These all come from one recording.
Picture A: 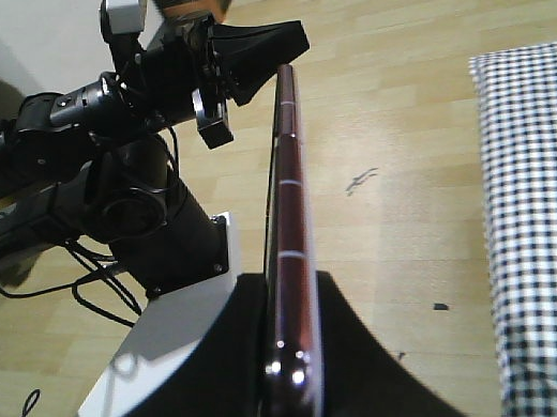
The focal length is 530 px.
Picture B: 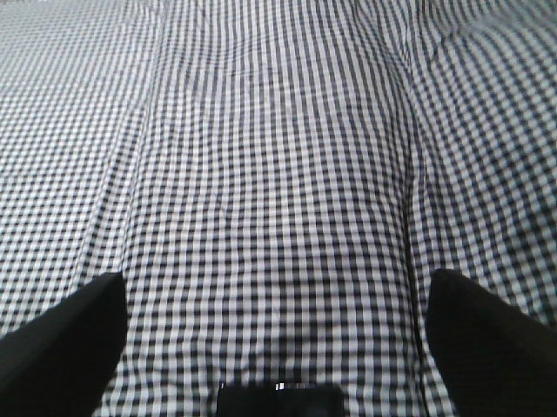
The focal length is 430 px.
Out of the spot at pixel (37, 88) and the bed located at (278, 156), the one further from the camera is the spot at pixel (37, 88).
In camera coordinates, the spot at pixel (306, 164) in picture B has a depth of 0.76 meters.
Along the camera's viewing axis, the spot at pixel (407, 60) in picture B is 0.95 meters out.
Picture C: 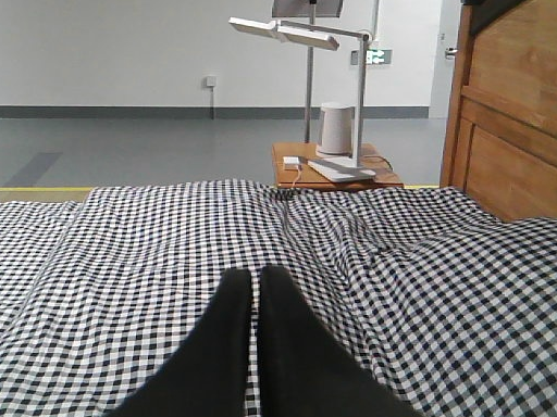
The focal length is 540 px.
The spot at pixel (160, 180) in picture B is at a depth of 0.80 meters.
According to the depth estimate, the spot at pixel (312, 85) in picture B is 0.88 meters from the camera.
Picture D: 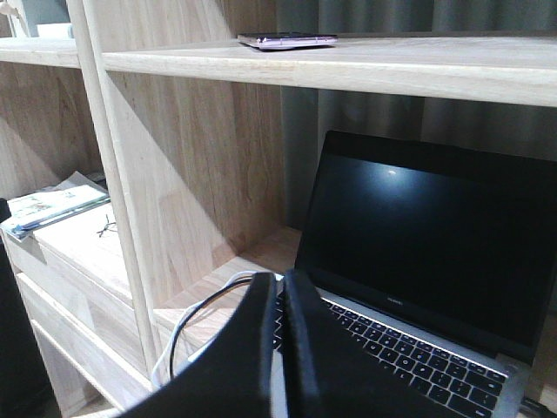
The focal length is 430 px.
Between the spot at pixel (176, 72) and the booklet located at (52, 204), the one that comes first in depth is the spot at pixel (176, 72).
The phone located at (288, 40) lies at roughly 0.36 meters from the camera.
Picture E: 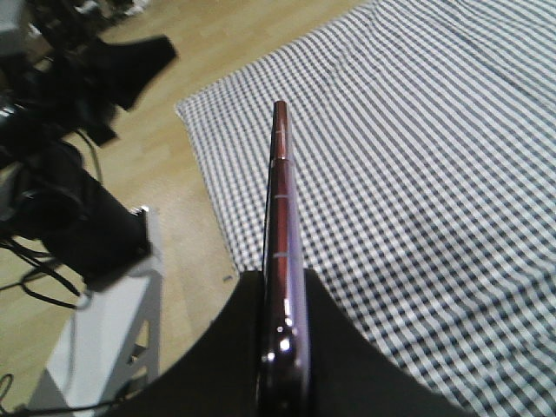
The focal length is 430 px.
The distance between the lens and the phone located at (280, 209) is 0.13 meters.
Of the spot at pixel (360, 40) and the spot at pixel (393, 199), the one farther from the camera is the spot at pixel (360, 40).
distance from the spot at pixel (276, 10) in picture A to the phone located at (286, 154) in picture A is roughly 2.63 meters
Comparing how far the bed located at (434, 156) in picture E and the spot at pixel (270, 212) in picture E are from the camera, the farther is the bed located at (434, 156) in picture E.
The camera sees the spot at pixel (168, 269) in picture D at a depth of 0.59 meters.
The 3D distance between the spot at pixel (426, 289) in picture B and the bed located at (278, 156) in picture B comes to 0.33 meters.
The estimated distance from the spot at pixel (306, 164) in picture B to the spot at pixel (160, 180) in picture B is 0.27 meters.
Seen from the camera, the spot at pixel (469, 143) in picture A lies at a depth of 1.62 meters.
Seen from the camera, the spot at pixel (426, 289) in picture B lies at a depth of 0.67 meters.
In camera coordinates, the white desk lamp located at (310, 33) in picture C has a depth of 1.45 meters.
